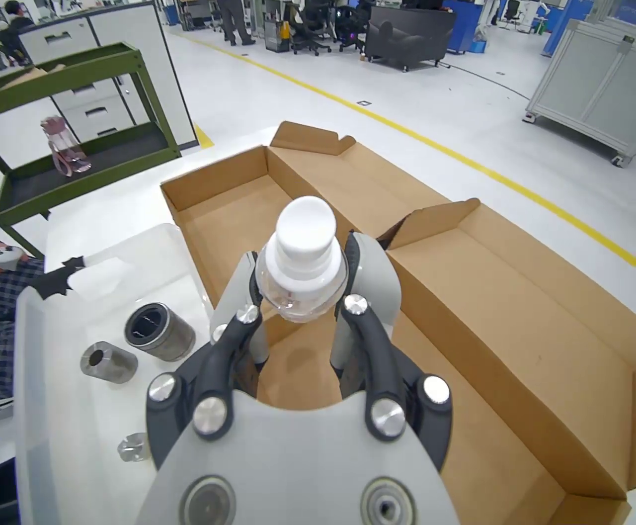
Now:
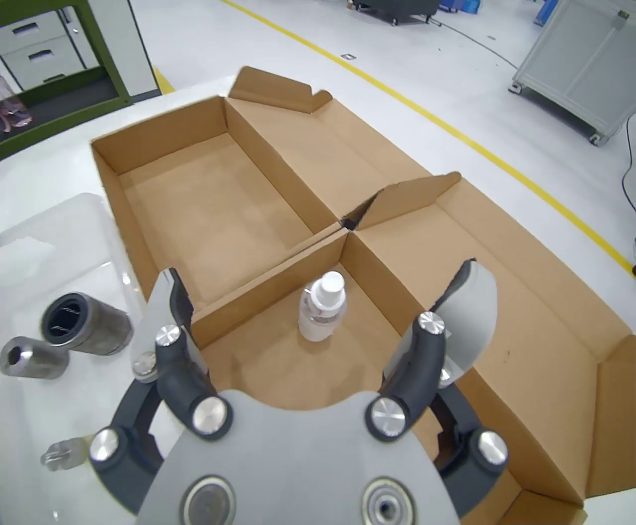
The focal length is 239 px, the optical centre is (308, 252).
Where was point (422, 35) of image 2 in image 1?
[432, 77]
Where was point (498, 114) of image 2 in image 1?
[514, 143]
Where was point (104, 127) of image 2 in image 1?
[165, 172]
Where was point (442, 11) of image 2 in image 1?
[450, 54]
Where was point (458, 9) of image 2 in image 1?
[465, 50]
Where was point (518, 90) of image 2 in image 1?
[532, 120]
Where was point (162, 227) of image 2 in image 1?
[217, 253]
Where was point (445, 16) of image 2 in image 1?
[453, 58]
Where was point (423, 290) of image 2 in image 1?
[452, 300]
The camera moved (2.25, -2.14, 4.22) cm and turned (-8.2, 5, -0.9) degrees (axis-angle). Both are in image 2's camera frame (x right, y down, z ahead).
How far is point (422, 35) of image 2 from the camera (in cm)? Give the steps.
In image 1: (432, 77)
Lens distortion: too large to triangulate
Depth by eye ≈ 262.2 cm
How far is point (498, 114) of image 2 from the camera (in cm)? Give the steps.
In image 1: (514, 143)
Lens distortion: too large to triangulate
Depth by eye ≈ 179.1 cm
